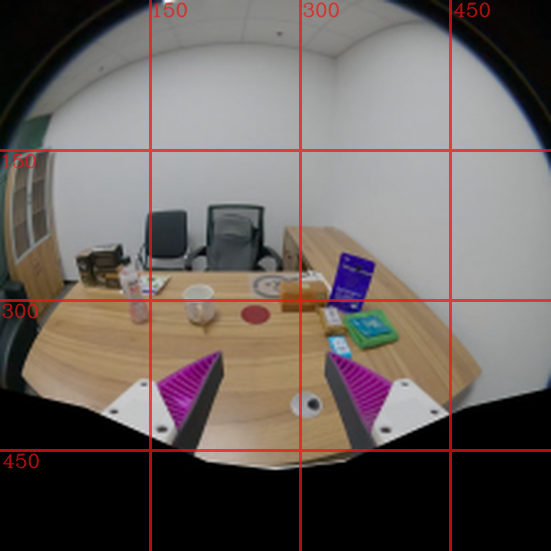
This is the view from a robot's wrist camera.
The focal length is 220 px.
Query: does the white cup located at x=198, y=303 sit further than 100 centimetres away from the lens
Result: No.
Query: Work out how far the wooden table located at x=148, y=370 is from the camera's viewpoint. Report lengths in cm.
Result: 42 centimetres.
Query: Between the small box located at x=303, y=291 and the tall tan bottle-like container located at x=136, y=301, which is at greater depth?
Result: The small box.
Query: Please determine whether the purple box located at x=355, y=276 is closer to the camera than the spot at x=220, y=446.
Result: No.
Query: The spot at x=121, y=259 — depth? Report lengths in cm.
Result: 47 centimetres.
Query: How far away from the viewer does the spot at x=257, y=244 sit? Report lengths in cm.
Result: 149 centimetres.
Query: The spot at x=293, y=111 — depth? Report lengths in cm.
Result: 149 centimetres.
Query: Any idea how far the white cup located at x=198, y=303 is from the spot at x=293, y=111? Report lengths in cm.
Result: 182 centimetres.
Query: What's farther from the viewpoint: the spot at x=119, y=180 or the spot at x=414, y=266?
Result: The spot at x=119, y=180.
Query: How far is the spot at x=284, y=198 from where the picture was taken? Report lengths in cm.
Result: 186 centimetres.
